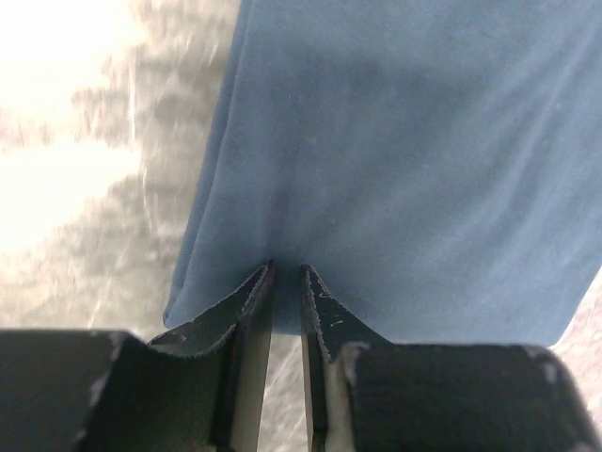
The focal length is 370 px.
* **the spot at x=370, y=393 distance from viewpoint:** 3 cm
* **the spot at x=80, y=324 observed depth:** 13 cm
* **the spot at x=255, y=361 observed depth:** 10 cm
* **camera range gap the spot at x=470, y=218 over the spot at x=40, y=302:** 4 cm
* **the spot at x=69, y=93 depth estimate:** 10 cm
